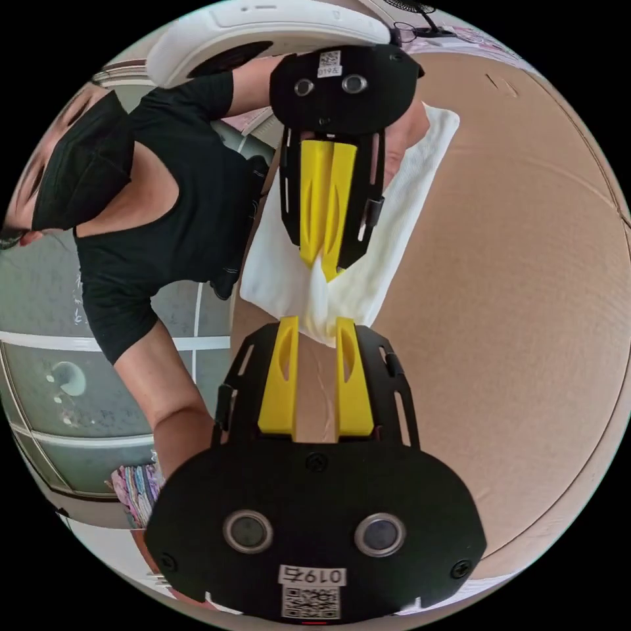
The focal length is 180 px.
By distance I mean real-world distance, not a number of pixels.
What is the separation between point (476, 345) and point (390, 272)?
15.9cm

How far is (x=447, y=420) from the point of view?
20.1 centimetres

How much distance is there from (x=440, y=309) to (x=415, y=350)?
67 mm

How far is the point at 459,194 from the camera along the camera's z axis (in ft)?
0.596

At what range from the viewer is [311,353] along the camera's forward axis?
0.371 metres

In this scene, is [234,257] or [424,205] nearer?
[424,205]

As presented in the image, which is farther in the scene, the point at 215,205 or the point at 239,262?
the point at 239,262

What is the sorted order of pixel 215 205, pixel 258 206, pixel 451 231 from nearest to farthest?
1. pixel 451 231
2. pixel 215 205
3. pixel 258 206

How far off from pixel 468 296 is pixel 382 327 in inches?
5.37

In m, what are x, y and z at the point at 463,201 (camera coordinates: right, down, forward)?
(0.208, -0.172, 0.180)

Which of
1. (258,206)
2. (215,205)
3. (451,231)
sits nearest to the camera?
(451,231)

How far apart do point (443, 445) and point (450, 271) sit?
25.3cm

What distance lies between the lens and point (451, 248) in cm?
20.3

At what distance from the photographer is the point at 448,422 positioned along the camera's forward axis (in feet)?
0.656

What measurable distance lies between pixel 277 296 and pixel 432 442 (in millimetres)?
416

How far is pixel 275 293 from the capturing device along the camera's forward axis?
1.383 feet

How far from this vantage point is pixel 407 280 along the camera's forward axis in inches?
9.87

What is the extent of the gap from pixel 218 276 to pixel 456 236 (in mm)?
724

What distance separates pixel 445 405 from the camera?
0.205 m

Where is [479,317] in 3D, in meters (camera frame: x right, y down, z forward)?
(0.206, -0.006, 0.181)

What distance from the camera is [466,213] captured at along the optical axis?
0.180m

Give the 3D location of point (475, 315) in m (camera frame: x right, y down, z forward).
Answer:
(0.203, -0.007, 0.185)
